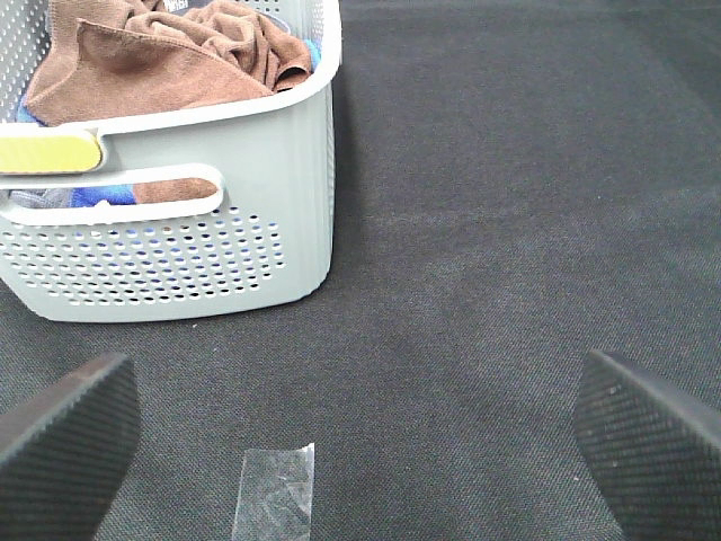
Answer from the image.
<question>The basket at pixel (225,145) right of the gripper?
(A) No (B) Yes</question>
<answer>A</answer>
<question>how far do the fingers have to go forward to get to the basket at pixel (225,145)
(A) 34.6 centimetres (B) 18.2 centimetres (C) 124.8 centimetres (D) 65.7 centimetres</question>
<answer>B</answer>
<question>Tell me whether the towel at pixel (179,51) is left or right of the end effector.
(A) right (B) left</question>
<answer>B</answer>
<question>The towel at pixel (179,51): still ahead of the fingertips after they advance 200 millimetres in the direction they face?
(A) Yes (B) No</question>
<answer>A</answer>
